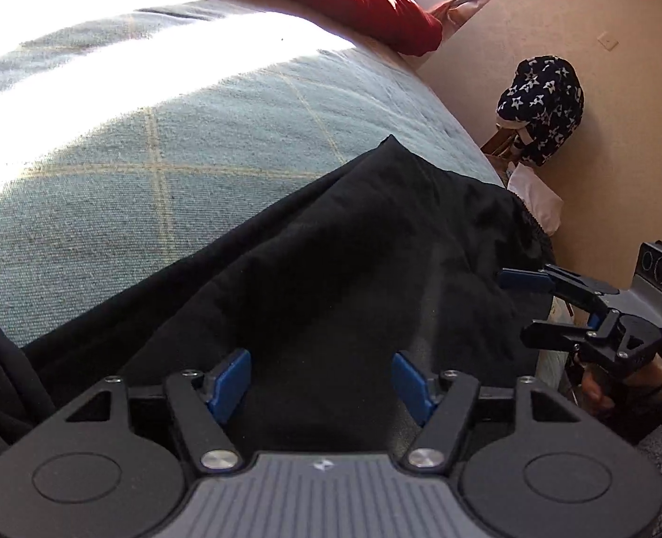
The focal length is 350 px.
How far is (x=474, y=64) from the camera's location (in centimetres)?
149.2

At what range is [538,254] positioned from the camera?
45.5 centimetres

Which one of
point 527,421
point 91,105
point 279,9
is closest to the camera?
point 527,421

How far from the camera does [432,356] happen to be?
233mm

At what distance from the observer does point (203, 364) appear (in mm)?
134

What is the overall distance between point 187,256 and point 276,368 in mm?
70

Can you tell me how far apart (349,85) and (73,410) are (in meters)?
0.463

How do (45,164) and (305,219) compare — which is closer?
(45,164)

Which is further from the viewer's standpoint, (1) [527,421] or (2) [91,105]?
(2) [91,105]

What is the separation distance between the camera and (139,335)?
5.10 inches

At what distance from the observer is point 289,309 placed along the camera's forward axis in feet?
0.597

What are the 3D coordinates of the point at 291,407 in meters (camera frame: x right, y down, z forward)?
(-0.019, 0.066, 0.158)

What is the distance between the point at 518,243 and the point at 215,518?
47.6cm

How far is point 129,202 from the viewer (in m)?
0.160

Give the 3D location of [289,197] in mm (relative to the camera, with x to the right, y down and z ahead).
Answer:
(-27, -46, 222)

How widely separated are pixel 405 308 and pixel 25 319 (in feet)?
0.743

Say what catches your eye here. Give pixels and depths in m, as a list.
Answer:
- blue-grey bedspread (138, 144): 0.181 m
- black garment (326, 257): 0.210 m

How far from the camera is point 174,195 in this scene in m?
0.179
